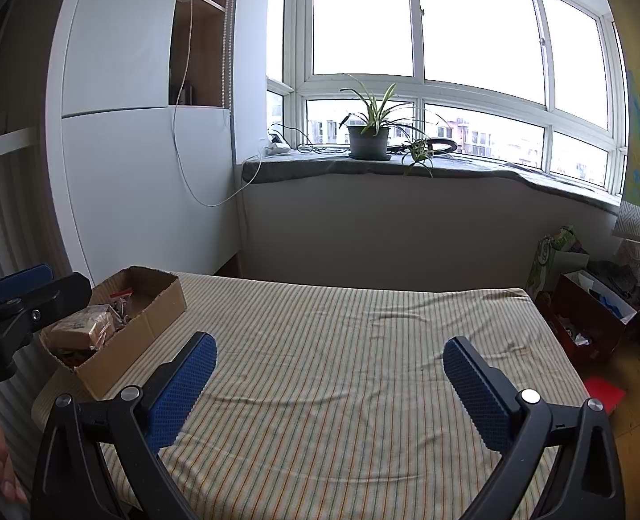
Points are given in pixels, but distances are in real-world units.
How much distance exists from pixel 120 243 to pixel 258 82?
84.4 cm

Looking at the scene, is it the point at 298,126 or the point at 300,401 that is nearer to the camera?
the point at 300,401

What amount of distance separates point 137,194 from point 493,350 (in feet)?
2.39

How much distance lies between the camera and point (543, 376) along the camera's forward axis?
0.26 m

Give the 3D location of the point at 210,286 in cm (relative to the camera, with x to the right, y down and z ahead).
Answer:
(-22.0, 5.3, 51.7)

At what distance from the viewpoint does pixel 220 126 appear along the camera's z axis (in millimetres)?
763

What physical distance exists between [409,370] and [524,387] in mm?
166

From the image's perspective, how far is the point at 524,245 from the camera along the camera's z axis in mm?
772

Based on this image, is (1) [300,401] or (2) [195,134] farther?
(2) [195,134]

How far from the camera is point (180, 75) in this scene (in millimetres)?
690

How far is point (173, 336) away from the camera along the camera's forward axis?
1.253ft

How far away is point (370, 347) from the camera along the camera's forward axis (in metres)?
0.37

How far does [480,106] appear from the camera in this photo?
1193mm

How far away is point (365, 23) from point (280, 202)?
1262 millimetres

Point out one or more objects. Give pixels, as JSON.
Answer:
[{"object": "red box", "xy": [589, 320]}]

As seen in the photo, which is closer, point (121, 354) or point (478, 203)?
point (121, 354)

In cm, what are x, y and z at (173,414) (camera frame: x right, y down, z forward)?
(-4.8, 5.0, 7.0)

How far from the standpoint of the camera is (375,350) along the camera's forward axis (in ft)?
1.19
